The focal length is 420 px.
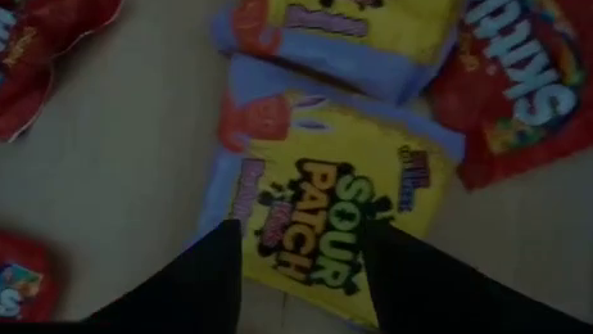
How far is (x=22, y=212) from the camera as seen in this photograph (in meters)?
0.158

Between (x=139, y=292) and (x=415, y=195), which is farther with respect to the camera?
(x=415, y=195)

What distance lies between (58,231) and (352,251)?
0.113 m

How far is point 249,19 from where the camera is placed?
135 millimetres

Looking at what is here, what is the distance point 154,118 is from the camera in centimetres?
15.3

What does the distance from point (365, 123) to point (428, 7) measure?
0.128ft

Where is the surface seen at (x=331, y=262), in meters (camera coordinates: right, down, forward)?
(0.010, 0.028, 0.125)

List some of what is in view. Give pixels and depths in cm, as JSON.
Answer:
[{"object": "yellow Sour Patch packet", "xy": [335, 210], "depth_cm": 12.7}]

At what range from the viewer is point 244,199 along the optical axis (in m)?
0.129

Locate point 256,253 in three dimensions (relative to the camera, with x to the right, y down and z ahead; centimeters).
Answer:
(-1.3, 2.6, 12.7)

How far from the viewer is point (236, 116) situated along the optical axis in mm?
136

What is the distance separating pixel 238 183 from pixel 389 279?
59 mm

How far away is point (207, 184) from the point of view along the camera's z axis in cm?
13.4

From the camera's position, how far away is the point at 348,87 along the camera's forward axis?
0.439 ft

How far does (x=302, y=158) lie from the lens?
0.130 meters

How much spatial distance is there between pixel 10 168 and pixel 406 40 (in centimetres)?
15.7

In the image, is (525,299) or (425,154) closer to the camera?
(525,299)
